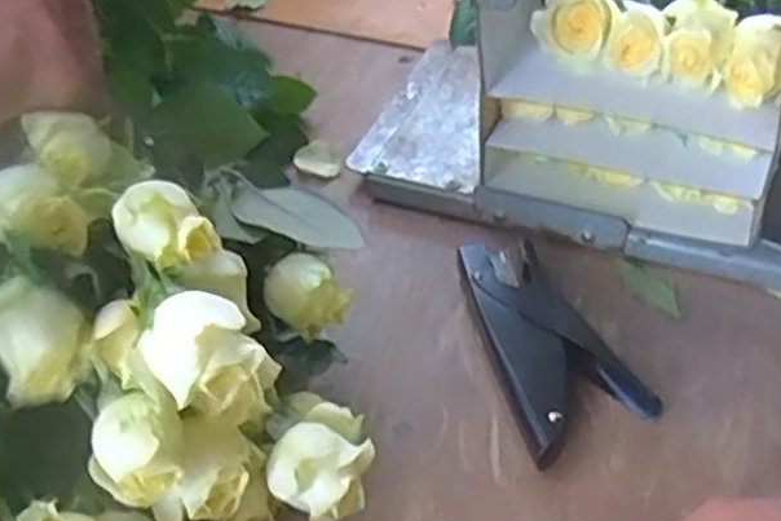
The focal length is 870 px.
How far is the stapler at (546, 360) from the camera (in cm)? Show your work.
Opposite edges: (460, 246), (556, 458)
True size ≈ 13.6 cm
Apparent size = sqrt((556 - 460)^2 + (458 - 246)^2) = 233 px
Distance from the camera = focal length * true size / apparent size = 870 * 13.6 / 233 = 50.8 cm
